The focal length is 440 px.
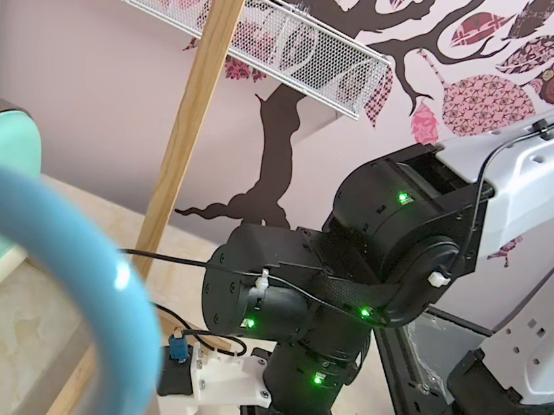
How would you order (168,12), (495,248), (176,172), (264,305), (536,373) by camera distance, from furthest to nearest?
(168,12) → (536,373) → (176,172) → (495,248) → (264,305)

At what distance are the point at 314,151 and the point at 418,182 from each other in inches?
17.76

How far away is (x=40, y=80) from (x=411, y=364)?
73.0 cm

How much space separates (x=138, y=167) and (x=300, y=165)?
27.9cm

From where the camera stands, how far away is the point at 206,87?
0.397m

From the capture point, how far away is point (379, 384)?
0.655 meters

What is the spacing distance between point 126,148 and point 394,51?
437 millimetres

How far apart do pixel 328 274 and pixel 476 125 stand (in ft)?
1.765

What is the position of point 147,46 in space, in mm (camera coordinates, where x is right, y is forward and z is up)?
(-203, 671, 233)

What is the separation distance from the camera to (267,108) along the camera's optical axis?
71.7 cm

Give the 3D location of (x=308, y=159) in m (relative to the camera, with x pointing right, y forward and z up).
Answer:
(0.044, 0.759, 0.072)

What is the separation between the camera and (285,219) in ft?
2.655

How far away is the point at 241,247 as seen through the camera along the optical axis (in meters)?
0.296

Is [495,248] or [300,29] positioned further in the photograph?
[300,29]

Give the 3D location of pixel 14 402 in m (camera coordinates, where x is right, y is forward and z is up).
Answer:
(-0.248, 0.366, -0.174)

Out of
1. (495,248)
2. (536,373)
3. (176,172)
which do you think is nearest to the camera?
(495,248)

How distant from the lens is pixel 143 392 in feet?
0.189

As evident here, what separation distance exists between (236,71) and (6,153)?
38.0 centimetres

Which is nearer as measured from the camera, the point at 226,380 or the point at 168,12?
the point at 226,380

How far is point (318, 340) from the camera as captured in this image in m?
0.317

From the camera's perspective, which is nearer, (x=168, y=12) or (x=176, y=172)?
(x=176, y=172)

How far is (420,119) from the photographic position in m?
0.738

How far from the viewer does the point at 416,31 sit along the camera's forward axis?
2.234 feet
